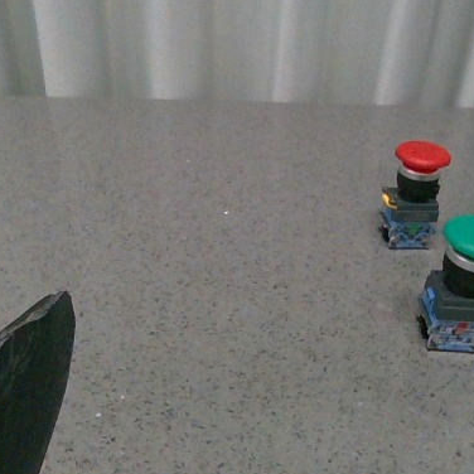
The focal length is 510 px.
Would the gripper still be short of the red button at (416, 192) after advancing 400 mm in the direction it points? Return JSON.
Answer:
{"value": false}
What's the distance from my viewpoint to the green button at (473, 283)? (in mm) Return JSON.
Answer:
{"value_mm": 260}
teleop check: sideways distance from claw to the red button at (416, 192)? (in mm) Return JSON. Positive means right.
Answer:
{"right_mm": 124}
